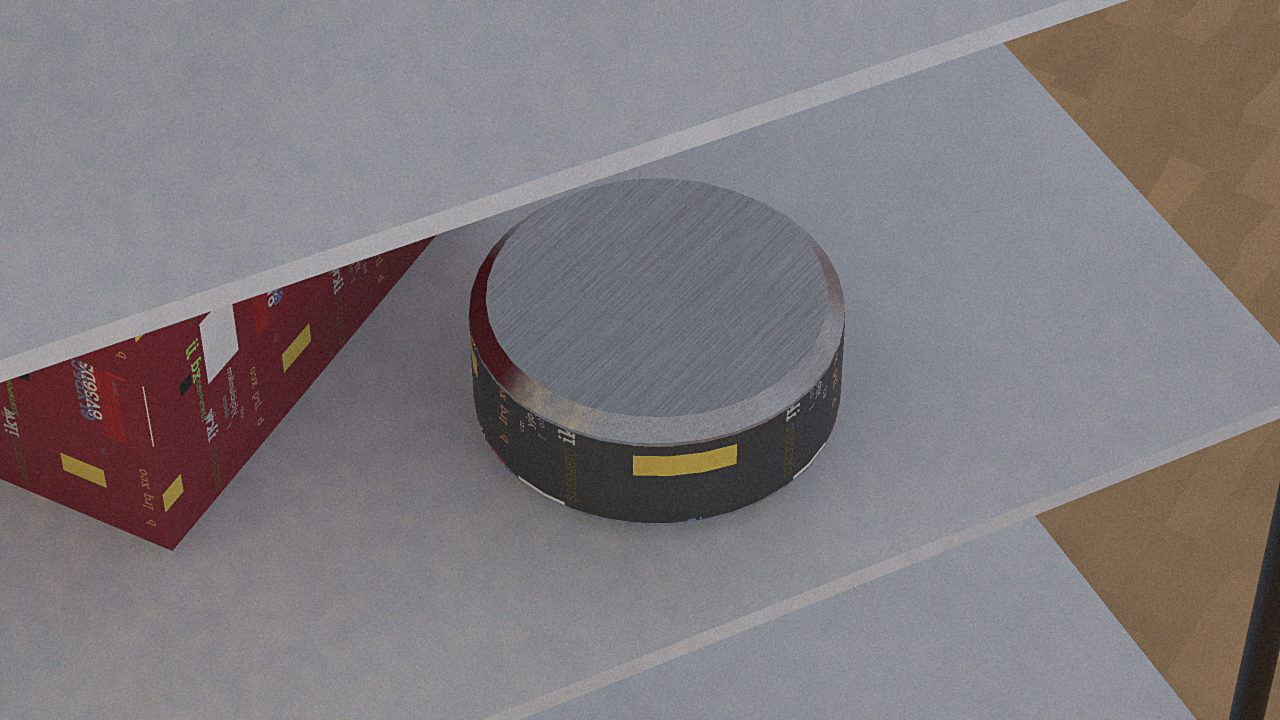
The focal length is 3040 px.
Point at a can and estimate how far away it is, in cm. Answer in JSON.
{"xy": [657, 351], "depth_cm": 67.2}
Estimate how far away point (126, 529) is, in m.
0.681
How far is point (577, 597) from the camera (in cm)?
66.8
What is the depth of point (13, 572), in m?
0.674
